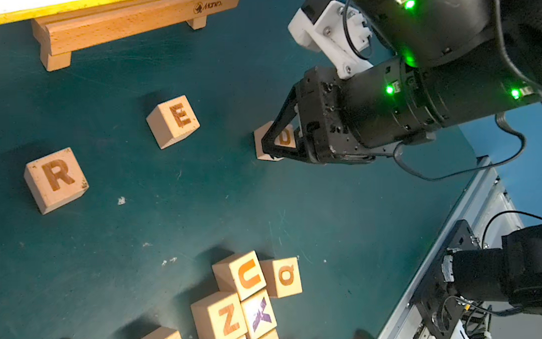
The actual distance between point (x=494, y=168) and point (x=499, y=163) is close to 0.048 m.
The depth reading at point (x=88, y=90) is 0.247 m.
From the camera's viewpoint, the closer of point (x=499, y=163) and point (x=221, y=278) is point (x=221, y=278).
